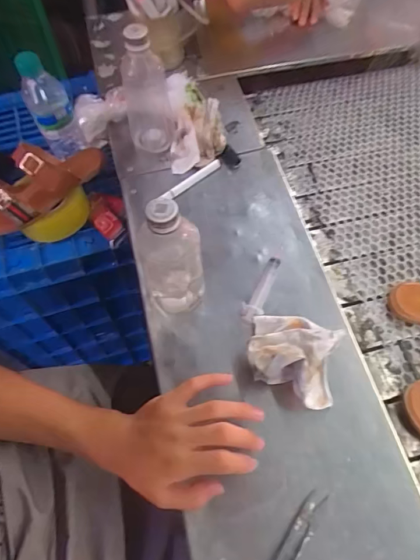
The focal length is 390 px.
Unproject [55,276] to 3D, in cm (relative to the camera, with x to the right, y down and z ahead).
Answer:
(-26.6, -0.6, 67.7)

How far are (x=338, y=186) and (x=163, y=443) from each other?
1.555 feet

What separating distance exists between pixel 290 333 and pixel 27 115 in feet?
2.31

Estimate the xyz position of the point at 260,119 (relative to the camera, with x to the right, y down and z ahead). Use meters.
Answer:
(0.093, -0.296, 0.715)

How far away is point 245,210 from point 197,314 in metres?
0.17

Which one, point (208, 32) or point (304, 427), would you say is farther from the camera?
point (208, 32)

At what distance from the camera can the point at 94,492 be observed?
481 mm

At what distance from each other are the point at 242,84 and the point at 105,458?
2.199ft

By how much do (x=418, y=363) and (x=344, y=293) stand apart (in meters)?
0.13

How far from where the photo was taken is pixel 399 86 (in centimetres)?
75.7

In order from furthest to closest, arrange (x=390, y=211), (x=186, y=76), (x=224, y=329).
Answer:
(x=186, y=76)
(x=390, y=211)
(x=224, y=329)

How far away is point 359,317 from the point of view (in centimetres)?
51.7

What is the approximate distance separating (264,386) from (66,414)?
0.736 feet

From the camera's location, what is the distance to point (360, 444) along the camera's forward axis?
0.41 m

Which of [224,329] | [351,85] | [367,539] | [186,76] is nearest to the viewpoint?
[367,539]

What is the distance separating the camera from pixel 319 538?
0.38 meters

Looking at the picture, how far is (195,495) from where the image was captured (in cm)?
38.4

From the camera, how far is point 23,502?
0.42m

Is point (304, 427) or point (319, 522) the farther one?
point (304, 427)

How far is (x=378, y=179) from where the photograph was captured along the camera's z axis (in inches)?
25.02

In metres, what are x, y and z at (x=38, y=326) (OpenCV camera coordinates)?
(-0.356, 0.096, 0.815)

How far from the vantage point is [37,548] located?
41.0 centimetres

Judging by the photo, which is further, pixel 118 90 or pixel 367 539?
pixel 118 90
